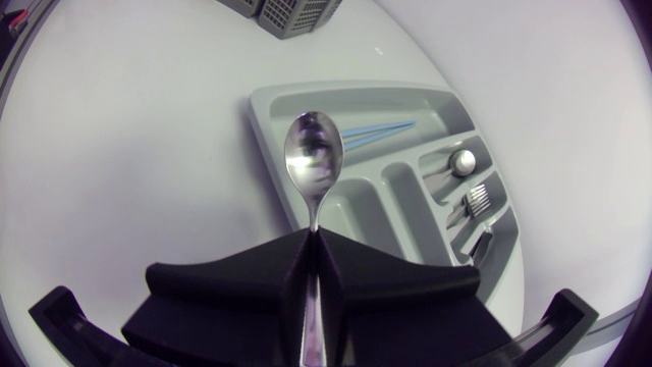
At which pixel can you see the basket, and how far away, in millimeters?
(290, 12), 235 millimeters

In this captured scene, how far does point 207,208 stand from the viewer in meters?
0.149

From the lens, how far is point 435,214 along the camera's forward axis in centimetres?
18.7

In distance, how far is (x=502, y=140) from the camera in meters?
0.450

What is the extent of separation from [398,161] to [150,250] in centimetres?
20.5

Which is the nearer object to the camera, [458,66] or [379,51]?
[379,51]

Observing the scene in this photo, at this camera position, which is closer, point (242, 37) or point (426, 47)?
point (242, 37)

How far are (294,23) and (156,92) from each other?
187 mm

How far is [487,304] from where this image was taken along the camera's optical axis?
170 millimetres

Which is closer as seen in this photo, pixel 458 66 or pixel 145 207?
pixel 145 207

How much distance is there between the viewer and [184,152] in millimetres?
156

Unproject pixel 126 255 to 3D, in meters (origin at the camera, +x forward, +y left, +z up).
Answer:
(0.107, 0.125, -0.055)

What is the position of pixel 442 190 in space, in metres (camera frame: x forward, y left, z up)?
(0.279, -0.169, -0.025)

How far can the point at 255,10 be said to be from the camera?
0.250 meters

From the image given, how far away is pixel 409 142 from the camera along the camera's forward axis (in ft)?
0.949

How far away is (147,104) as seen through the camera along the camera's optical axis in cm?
15.4

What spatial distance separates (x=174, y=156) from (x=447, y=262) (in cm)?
24.8

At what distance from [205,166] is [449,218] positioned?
284 millimetres

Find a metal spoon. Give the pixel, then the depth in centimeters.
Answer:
(313, 162), 10.6 centimeters
